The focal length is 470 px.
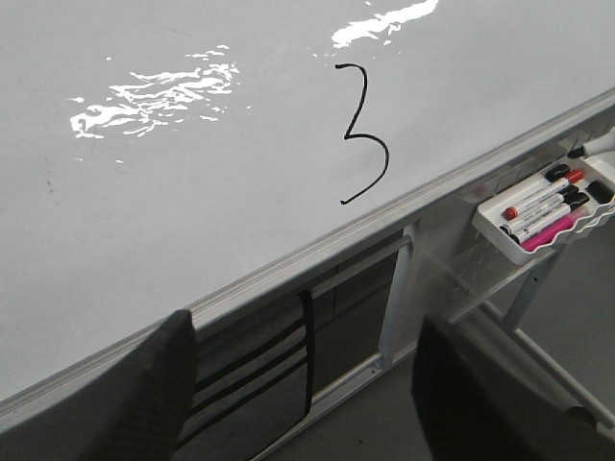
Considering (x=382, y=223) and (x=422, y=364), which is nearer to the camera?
(x=422, y=364)

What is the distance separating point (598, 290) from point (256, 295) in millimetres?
1312

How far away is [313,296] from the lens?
1.559 ft

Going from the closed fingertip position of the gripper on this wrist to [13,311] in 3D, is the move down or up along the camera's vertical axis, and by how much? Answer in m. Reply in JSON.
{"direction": "down", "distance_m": 0.025}

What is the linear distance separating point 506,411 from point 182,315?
0.226 ft

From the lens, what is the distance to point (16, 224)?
0.269 m

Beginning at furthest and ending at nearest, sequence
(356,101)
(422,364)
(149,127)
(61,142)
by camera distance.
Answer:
(356,101)
(149,127)
(61,142)
(422,364)

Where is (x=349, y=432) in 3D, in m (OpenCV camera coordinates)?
(0.092, 0.495, 1.068)

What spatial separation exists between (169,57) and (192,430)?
361mm

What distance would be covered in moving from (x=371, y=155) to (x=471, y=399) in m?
0.308

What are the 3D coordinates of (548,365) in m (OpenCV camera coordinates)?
(0.554, 0.355, 1.104)

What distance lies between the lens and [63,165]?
10.94 inches

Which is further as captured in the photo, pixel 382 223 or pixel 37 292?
pixel 382 223

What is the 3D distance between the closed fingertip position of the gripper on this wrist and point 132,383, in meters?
0.047

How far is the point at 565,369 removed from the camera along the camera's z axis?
1.174 m

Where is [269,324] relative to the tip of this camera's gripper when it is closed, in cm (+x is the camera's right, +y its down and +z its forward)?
(-3.6, 7.5, 33.6)

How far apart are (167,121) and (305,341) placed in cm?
29.3

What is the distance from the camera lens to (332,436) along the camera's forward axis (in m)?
1.060

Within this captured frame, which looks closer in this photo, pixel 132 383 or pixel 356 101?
pixel 132 383

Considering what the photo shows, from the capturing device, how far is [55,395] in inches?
11.41

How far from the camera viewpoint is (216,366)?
43.8 cm

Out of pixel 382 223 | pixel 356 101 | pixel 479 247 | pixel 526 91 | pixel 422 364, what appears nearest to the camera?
pixel 422 364

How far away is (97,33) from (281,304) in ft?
0.905

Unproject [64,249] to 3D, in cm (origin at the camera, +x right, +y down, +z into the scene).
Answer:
(-14.4, 2.2, 28.3)

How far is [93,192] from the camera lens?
28.7cm

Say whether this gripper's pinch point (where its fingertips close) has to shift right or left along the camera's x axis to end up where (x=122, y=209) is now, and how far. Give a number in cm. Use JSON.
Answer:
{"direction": "left", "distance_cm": 11.5}

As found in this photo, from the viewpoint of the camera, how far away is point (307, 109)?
0.348m
